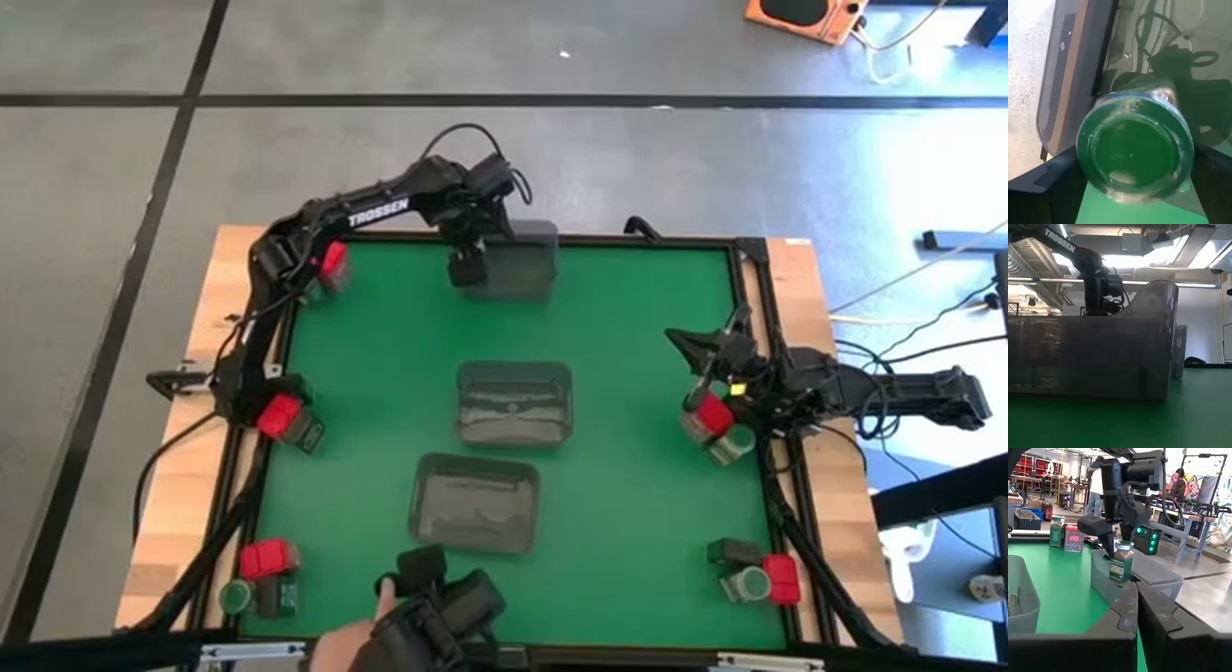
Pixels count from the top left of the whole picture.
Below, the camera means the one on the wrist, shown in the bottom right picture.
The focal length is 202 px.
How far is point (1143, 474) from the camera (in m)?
0.405
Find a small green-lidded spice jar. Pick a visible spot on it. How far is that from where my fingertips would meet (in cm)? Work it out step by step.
Where the fingertips would meet: pixel (1133, 593), depth ≈ 10.9 cm
Small green-lidded spice jar: pixel (1121, 561), depth ≈ 48.7 cm
Forward = object depth - fingertip depth = 48.7 - 10.9 = 37.8 cm
Right of the fingertips ≈ 0.9 cm
Down from the fingertips ≈ -1.4 cm
Total distance = √(forward² + right² + down²) = √(37.8² + 0.9² + (-1.4)²) = 37.8 cm
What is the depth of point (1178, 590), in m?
0.410
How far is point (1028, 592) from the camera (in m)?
0.337
